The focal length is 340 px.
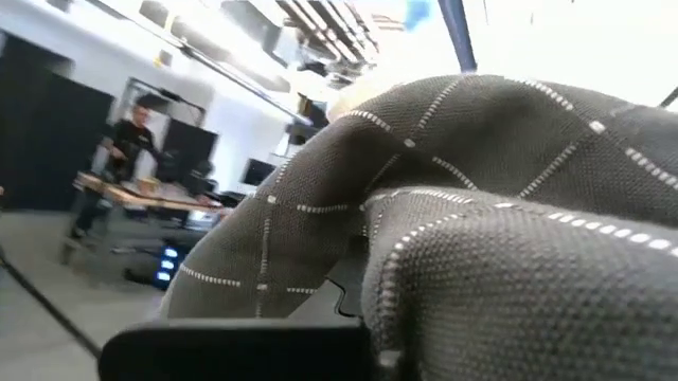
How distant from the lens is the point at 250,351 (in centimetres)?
3.6

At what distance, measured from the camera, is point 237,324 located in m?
0.035

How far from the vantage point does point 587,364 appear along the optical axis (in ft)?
0.121

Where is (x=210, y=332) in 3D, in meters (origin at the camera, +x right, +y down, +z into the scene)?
(-0.014, 0.014, 0.035)

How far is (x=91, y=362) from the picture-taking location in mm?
2184

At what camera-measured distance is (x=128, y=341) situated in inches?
1.39

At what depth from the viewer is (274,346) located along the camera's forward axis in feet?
0.116

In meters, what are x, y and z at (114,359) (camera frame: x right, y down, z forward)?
(-0.024, 0.018, 0.036)

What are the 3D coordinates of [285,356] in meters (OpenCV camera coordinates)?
(-0.006, 0.017, 0.036)

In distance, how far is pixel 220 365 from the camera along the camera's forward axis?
0.036m

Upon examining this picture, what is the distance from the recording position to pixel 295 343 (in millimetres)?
35

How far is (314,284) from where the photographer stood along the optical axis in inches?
4.24
